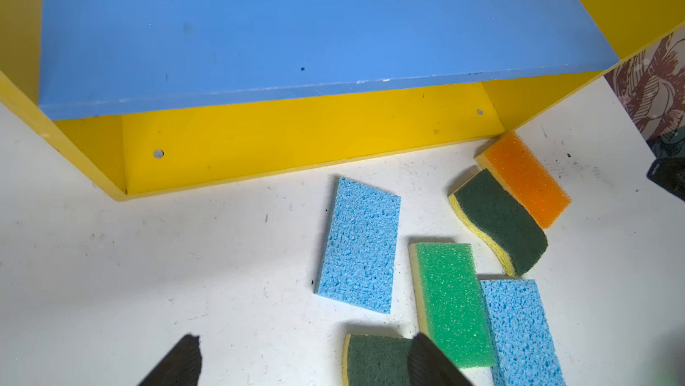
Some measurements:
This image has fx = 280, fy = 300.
What's the camera depth reading for the orange sponge at (508, 159)? [millimetres] The camera is 378 millimeters from the orange sponge at (508, 159).
From this photo, how wide is the light blue sponge at (355, 281)? [millimetres] roughly 74 millimeters
camera to the light blue sponge at (355, 281) distance pls
[millimetres] 281 millimeters.
Measure longest side of the light blue sponge at (355, 281). [millimetres] It's about 119 millimeters long.
